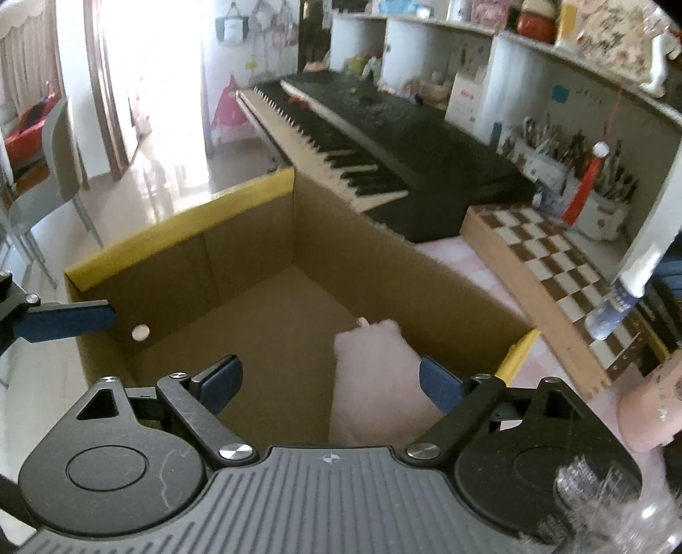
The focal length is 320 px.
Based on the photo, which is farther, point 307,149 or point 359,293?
point 307,149

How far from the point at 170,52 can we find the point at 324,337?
8.636 ft

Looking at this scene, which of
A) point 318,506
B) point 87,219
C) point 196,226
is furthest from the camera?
point 87,219

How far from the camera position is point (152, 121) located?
2.54 metres

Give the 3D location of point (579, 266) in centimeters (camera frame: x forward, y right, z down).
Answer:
(31.4, 31.7, -2.2)

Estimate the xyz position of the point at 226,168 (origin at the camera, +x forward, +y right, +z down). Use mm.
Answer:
(2018, -711, -793)

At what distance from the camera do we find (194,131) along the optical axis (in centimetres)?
217.2

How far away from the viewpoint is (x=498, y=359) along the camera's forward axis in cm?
18.1

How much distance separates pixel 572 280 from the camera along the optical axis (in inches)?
11.58

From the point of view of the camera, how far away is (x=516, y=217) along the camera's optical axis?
374 millimetres

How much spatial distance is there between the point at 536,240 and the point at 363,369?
30.1cm

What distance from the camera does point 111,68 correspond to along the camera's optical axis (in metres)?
1.52

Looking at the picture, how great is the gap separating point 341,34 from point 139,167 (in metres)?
1.94

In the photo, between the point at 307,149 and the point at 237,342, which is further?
the point at 307,149

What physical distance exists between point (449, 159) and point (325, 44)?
5.100 ft

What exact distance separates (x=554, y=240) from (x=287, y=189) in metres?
0.35

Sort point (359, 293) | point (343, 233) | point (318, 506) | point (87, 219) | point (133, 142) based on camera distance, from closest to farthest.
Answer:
point (318, 506)
point (343, 233)
point (359, 293)
point (87, 219)
point (133, 142)

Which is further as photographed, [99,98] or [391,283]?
[99,98]

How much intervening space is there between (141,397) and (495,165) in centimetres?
54.6

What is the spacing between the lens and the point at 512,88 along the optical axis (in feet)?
1.56

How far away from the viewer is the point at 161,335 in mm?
265

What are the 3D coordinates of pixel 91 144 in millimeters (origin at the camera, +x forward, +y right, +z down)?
(1685, -1758, -1027)

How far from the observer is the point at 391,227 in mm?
391
